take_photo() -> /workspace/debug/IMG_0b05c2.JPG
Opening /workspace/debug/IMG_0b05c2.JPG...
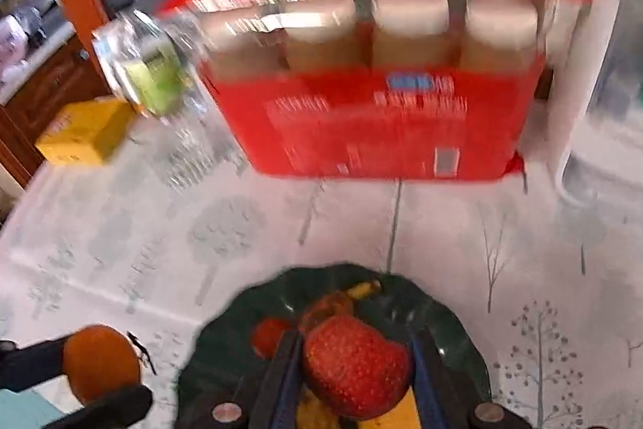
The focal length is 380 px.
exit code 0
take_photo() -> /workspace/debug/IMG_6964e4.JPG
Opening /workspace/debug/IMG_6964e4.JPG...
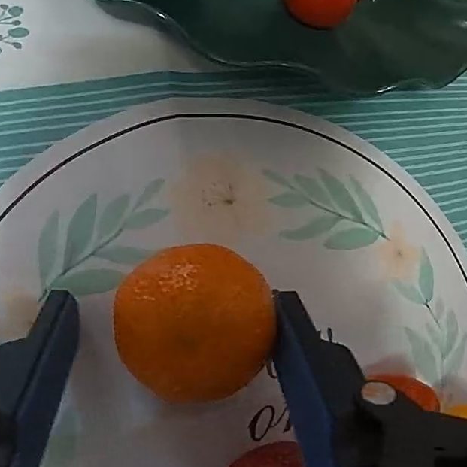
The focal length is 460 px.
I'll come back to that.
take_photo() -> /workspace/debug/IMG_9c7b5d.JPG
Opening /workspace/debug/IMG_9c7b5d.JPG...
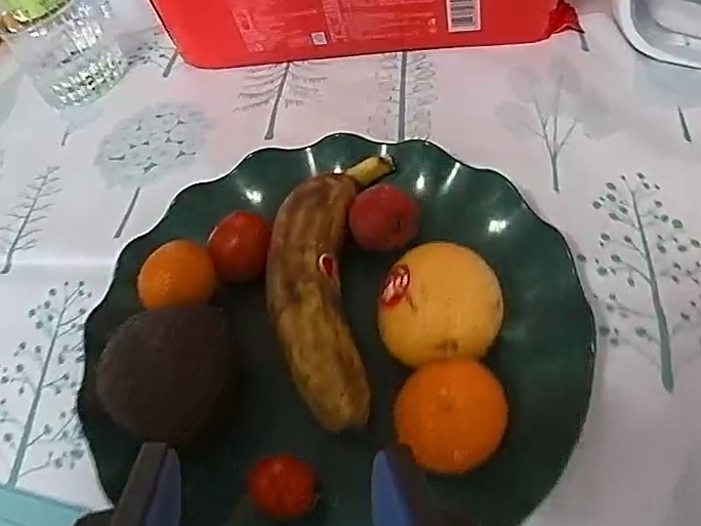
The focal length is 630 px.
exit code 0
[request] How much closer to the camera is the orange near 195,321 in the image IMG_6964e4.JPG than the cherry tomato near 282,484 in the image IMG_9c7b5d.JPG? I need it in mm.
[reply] 148 mm.
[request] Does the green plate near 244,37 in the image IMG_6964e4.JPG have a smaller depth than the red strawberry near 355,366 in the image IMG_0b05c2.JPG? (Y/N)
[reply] N.
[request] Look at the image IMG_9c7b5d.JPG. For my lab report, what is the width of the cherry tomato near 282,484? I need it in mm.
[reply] 30 mm.
